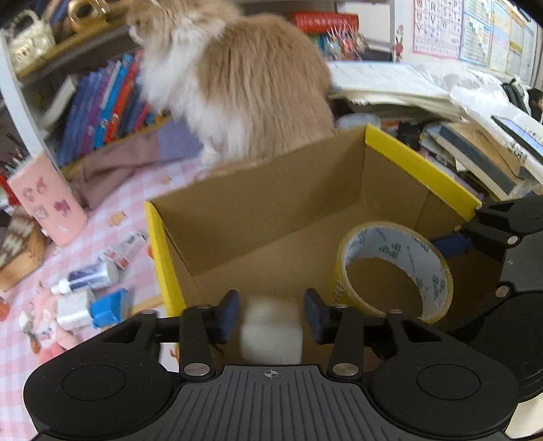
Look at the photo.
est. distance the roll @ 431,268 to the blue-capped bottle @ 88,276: 36.9 centimeters
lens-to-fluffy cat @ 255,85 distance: 30.0 centimeters
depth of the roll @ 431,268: 16.7 centimeters
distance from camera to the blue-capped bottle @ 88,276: 25.8 centimeters
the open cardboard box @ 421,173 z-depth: 20.6 centimeters
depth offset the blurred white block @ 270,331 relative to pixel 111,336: 16.5 centimeters
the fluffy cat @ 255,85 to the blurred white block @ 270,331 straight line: 30.3 centimeters
